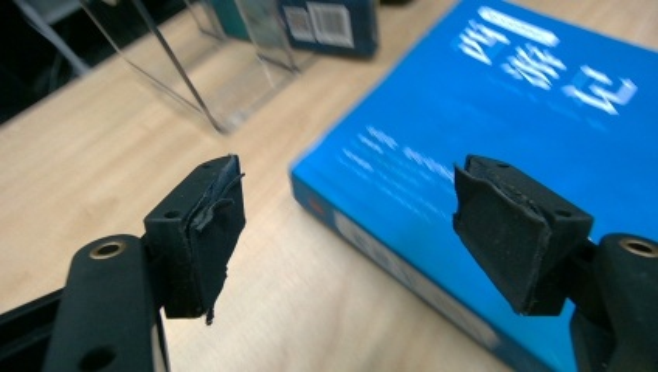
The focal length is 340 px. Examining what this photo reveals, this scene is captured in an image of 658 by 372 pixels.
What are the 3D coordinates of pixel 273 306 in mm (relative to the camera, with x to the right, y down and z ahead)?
(-28, 61, 172)

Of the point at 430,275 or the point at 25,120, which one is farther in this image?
the point at 25,120

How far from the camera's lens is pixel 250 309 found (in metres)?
0.174

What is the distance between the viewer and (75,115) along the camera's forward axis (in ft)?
0.989

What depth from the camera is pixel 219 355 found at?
0.164 m

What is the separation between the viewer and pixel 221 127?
0.815 ft

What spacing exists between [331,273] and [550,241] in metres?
0.121

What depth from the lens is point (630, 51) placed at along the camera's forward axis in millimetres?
176

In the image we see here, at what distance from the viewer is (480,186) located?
3.56 inches

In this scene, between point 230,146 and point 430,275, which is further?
point 230,146

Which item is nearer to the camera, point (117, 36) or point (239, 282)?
point (239, 282)

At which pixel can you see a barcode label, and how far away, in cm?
[323,24], 25.5 cm

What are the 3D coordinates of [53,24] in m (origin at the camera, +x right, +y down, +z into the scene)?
(-1.246, -0.736, 1.513)

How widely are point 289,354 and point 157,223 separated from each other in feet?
0.385

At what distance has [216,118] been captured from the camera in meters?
0.262

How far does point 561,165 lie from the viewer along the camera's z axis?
0.153 m

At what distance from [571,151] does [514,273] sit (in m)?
0.110
